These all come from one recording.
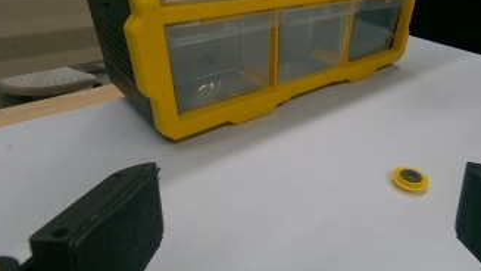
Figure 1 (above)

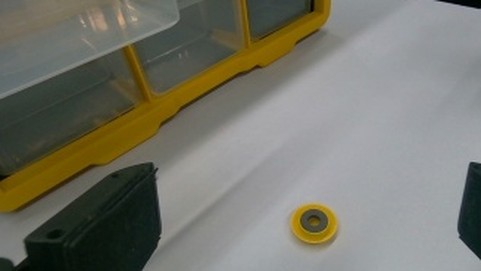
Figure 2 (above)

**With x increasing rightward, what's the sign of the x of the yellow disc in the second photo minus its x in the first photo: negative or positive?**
negative

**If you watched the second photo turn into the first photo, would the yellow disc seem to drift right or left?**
right

